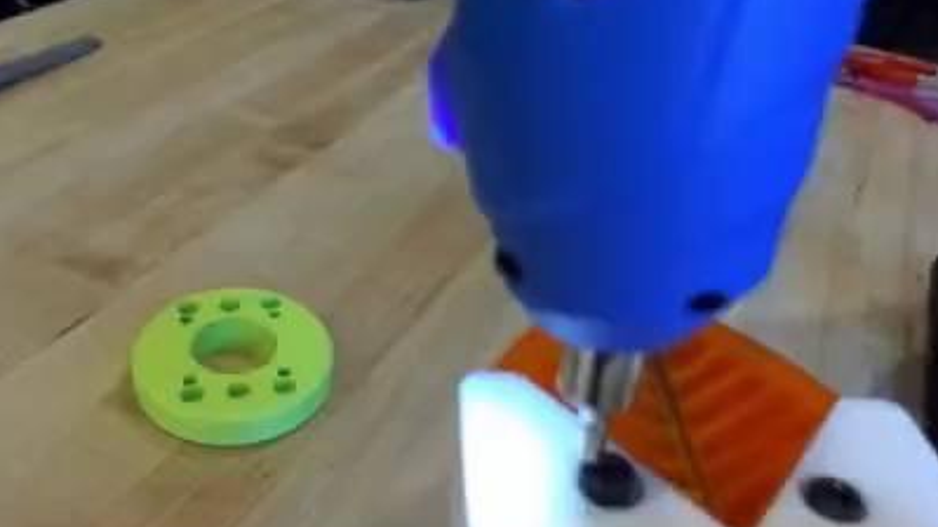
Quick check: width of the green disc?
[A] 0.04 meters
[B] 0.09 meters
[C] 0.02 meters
[B] 0.09 meters
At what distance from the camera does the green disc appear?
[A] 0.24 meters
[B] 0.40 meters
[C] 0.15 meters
[B] 0.40 meters
